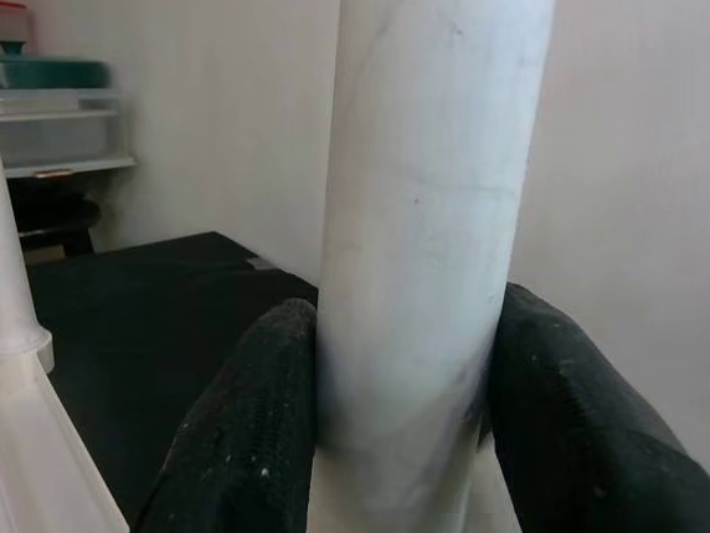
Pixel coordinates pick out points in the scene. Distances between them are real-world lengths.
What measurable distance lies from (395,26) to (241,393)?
5.2 cm

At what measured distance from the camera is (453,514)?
8.7cm

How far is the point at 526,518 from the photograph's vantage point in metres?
0.068

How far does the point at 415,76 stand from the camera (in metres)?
0.064

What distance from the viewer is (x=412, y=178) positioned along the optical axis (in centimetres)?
6.8

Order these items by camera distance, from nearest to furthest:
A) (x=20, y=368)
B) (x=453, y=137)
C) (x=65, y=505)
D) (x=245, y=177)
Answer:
(x=453, y=137), (x=65, y=505), (x=20, y=368), (x=245, y=177)

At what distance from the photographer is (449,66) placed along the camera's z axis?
0.208 feet

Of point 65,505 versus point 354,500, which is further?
point 65,505

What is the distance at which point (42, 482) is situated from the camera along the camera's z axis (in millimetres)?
363

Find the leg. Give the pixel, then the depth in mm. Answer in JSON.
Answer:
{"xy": [423, 204], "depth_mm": 68}

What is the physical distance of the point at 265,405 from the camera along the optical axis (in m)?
0.067

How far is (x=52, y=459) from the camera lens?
1.257 ft

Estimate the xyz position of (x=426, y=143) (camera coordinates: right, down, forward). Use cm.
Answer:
(0.9, -1.6, 6.6)

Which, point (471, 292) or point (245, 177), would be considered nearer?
point (471, 292)

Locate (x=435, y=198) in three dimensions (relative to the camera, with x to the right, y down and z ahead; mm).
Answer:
(11, -9, 68)

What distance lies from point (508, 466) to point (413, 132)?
0.050 meters
